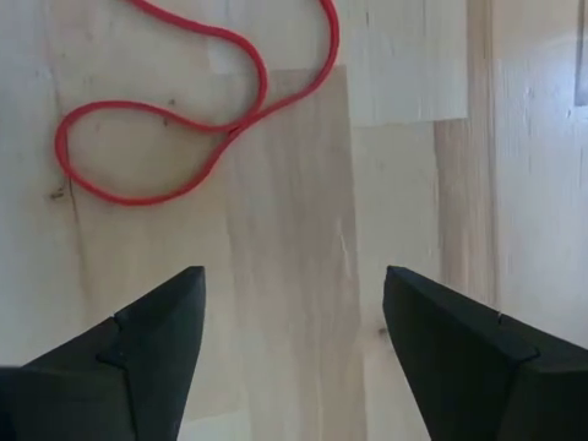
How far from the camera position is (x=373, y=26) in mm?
129

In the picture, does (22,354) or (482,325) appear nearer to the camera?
(482,325)

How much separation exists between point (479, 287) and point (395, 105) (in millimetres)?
76

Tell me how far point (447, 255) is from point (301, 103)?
0.077 metres

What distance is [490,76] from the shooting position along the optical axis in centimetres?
14.2

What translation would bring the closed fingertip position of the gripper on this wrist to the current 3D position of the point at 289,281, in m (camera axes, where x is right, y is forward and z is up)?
(-0.004, 0.026, -0.002)

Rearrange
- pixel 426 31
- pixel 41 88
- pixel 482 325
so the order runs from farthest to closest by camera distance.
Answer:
pixel 426 31
pixel 41 88
pixel 482 325

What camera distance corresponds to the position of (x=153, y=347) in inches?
2.64

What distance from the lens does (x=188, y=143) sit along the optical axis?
121 millimetres

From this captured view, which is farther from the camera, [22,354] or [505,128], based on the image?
[505,128]

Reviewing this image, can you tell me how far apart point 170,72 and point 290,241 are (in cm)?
6.5

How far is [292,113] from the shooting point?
5.01 inches

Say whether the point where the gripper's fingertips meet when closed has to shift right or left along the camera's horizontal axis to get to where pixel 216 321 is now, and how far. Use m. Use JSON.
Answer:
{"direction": "left", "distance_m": 0.029}

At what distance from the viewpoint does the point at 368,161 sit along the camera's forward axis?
0.136 meters

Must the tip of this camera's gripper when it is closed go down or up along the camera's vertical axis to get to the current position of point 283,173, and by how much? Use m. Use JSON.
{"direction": "up", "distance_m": 0.034}

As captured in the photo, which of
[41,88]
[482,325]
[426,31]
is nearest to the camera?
[482,325]

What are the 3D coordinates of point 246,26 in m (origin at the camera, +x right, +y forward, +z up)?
(-0.014, 0.119, 0.059)

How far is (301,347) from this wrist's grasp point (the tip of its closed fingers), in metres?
0.041

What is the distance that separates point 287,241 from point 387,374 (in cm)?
6.5

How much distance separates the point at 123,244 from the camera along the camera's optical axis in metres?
0.120

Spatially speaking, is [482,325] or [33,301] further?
[33,301]

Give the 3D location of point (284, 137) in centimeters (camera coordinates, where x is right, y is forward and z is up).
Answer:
(-0.3, 12.8, 2.6)

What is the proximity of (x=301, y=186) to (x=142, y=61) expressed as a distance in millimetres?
61

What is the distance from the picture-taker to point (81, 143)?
0.113 metres

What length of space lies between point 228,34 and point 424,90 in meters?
0.067

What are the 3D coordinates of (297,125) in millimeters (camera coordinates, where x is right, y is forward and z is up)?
(1, 128, 30)

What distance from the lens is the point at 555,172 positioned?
15.5 cm
